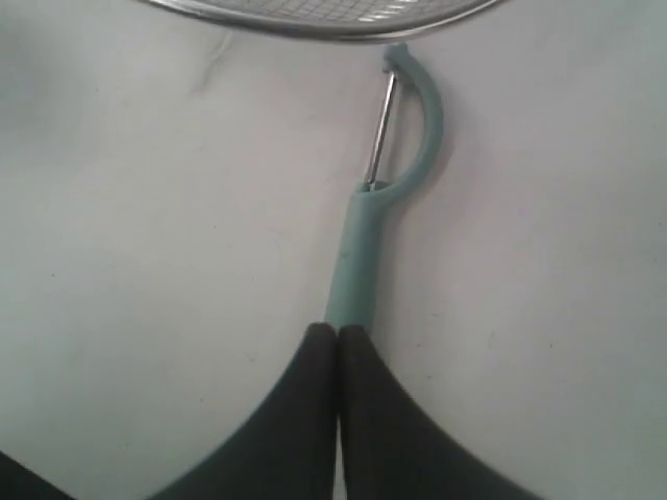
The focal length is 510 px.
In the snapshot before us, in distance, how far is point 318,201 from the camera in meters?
0.241

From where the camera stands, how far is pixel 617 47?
8.76 inches

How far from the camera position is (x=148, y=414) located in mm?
260

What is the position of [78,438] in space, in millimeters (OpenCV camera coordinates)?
(-130, 107, 265)

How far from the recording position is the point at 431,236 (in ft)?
0.779

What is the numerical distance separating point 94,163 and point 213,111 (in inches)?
2.52

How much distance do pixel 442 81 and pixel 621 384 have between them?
0.521 ft

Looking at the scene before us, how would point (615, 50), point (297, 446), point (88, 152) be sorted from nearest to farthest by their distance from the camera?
point (297, 446) < point (615, 50) < point (88, 152)

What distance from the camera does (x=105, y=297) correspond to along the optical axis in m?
0.257

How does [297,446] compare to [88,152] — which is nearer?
[297,446]

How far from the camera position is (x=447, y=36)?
229mm

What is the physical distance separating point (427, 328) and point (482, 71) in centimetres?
11.9

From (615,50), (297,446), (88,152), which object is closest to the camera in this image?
(297,446)

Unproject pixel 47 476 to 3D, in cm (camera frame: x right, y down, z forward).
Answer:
(-14.8, 12.9, 26.9)

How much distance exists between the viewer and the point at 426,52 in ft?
0.756

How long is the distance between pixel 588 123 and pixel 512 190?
42 mm

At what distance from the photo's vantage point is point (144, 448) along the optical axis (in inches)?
10.30

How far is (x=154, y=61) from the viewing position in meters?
0.242

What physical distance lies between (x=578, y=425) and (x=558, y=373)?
2.6 centimetres

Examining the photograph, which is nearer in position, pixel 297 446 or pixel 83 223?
pixel 297 446

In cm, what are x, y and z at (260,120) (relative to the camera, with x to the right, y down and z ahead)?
(-3.4, -5.0, 24.0)

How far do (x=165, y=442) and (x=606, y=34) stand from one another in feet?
0.917
